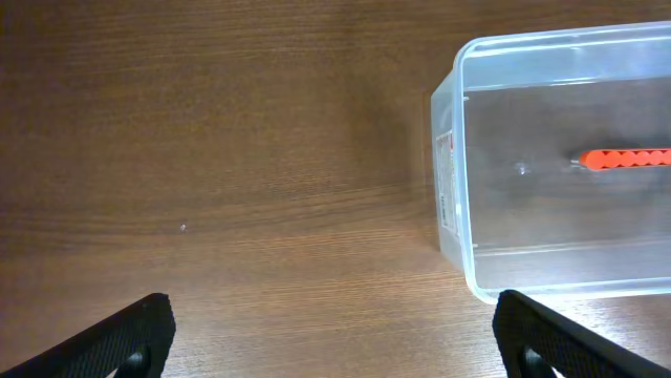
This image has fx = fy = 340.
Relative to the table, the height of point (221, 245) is 0.000 meters.
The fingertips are 0.237 meters off the table.
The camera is 0.331 meters above the table.
